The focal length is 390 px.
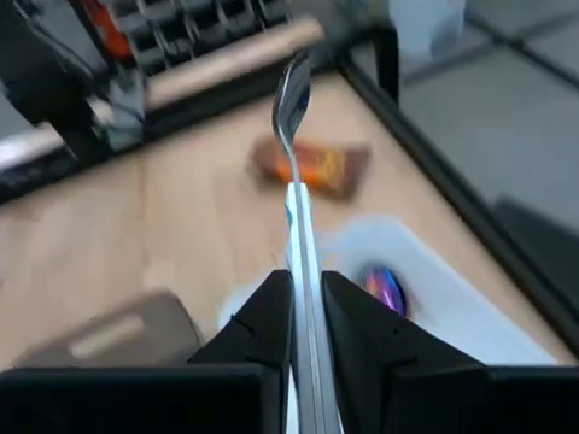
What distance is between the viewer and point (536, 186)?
54.08 inches

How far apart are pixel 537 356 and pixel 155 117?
1.700ft

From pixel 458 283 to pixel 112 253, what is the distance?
0.352 m

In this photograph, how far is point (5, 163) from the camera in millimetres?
571

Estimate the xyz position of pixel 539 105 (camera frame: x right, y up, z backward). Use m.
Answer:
(0.999, 0.447, -1.613)

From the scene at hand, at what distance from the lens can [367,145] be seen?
17.21 inches

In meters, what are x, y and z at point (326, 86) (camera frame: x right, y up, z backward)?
(0.048, 0.176, -0.527)

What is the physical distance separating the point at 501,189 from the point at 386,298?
4.272 ft

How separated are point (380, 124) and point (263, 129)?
0.476 ft

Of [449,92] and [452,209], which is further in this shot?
[449,92]

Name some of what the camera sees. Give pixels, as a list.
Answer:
- metal spoon [296,185]

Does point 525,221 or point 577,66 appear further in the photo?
point 577,66

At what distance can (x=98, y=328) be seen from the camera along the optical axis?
0.905 ft

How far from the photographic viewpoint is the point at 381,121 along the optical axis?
0.453 meters

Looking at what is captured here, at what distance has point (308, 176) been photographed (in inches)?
15.88

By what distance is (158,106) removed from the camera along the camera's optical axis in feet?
1.845

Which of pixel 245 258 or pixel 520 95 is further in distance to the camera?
pixel 520 95

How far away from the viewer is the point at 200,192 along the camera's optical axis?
45.3 cm
